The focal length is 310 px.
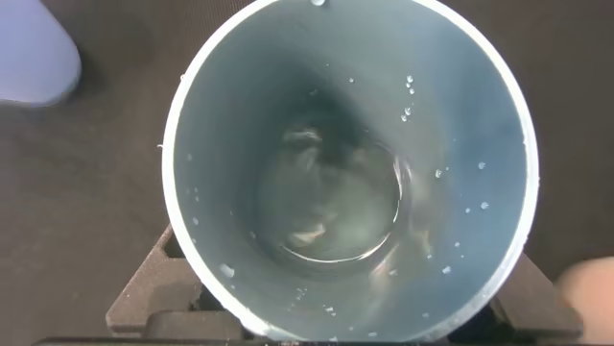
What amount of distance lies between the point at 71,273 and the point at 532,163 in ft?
0.733

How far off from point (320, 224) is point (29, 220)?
0.175 metres

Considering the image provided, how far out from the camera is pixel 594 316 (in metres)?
0.156

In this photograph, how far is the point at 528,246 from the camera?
17.9 centimetres

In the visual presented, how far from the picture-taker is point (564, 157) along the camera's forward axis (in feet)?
0.610

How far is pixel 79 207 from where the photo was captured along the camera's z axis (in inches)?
7.27

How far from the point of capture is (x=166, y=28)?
203 mm

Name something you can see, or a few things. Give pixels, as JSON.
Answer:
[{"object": "cup", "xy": [221, 173]}]

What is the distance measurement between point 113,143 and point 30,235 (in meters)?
0.072

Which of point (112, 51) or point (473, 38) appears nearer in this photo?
point (473, 38)

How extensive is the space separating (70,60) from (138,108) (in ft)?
0.167

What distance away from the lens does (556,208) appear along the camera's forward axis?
181 millimetres

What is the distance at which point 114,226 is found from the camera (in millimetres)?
182

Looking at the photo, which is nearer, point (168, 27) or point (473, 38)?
point (473, 38)

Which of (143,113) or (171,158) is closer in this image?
(171,158)

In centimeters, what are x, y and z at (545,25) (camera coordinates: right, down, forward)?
(15.7, -9.8, 20.1)

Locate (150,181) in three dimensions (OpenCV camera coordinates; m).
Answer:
(-0.093, 0.003, 0.186)

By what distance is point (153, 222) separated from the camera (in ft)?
0.598
